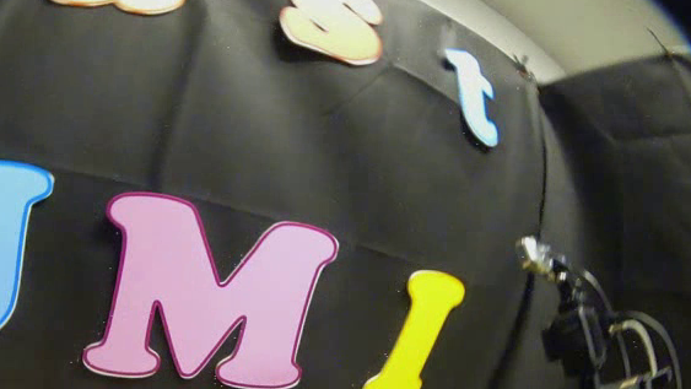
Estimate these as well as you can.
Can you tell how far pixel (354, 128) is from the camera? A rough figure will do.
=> 0.69 m
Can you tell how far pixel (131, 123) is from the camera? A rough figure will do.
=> 0.49 m
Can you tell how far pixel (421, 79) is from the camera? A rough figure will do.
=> 0.80 m
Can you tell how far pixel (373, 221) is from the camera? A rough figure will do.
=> 0.67 m
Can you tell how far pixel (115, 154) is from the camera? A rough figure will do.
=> 0.47 m
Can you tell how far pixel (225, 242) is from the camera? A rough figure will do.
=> 0.53 m
